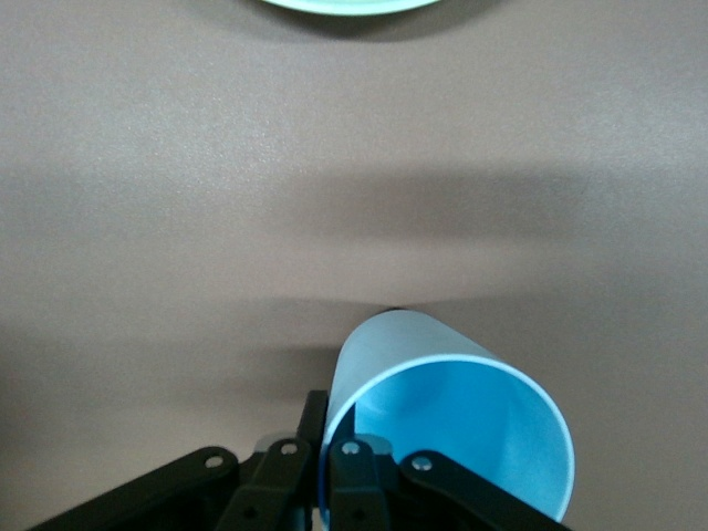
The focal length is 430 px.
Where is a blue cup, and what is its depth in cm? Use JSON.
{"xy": [426, 387], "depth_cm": 20.5}
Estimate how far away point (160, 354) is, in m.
0.208
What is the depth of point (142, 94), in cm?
18.1
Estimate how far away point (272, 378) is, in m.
0.210
